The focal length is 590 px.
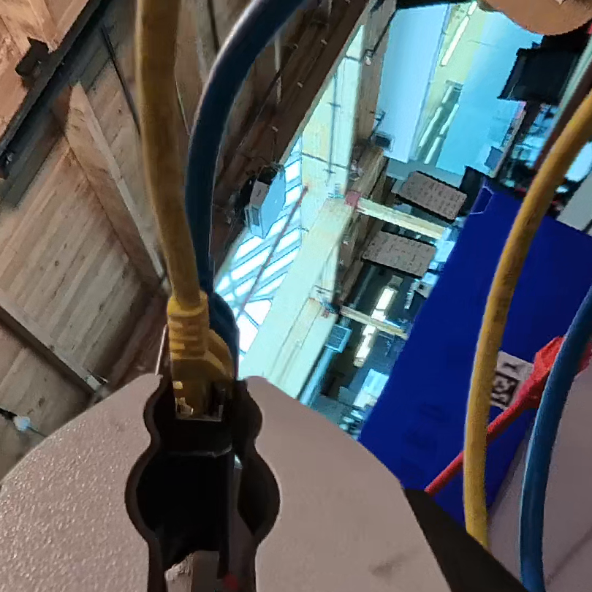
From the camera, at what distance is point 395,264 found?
318.3 cm

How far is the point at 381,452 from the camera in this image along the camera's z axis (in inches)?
16.75

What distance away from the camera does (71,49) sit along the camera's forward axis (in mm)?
3316

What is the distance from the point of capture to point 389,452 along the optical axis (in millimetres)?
426
